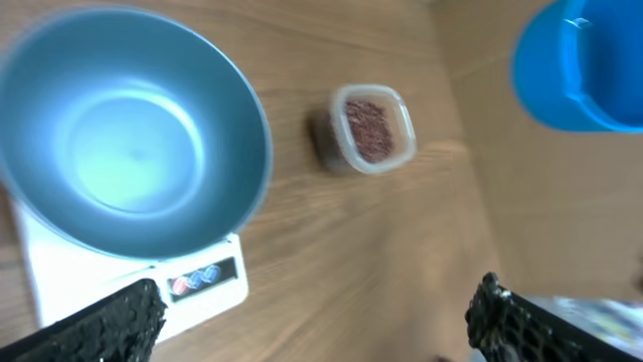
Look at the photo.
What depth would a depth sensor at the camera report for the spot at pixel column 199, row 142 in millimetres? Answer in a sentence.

The z-distance from the camera to the spot at pixel column 199, row 142 is 301 millimeters.

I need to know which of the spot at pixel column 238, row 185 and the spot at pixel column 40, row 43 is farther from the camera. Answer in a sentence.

Of the spot at pixel column 238, row 185 and the spot at pixel column 40, row 43, the more distant from the viewpoint is the spot at pixel column 238, row 185.

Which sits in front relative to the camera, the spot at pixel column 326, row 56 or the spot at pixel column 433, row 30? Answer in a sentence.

In the comparison between the spot at pixel column 326, row 56 and the spot at pixel column 433, row 30, the closer to the camera is the spot at pixel column 326, row 56.

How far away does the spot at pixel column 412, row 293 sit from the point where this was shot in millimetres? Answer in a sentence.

In camera coordinates, the spot at pixel column 412, row 293 has a depth of 546 millimeters.

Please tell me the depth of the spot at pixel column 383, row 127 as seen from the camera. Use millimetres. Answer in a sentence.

The range from the camera to the spot at pixel column 383, row 127 is 510 millimeters.

